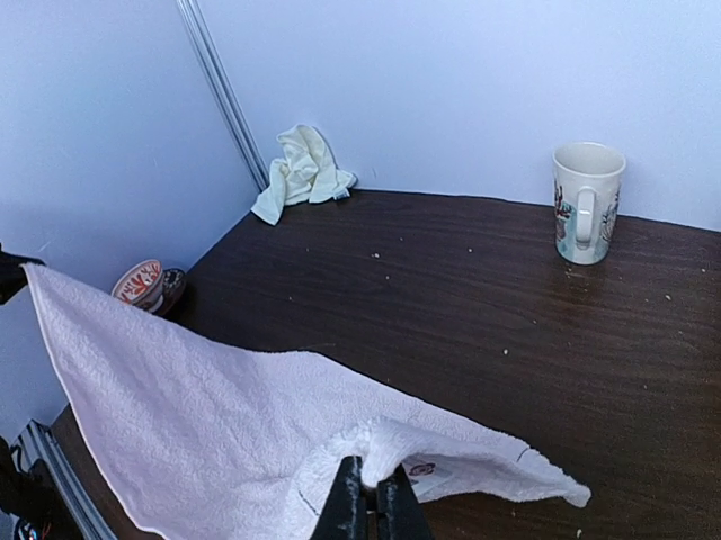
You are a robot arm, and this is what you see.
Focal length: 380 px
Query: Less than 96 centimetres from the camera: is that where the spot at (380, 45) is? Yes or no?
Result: Yes
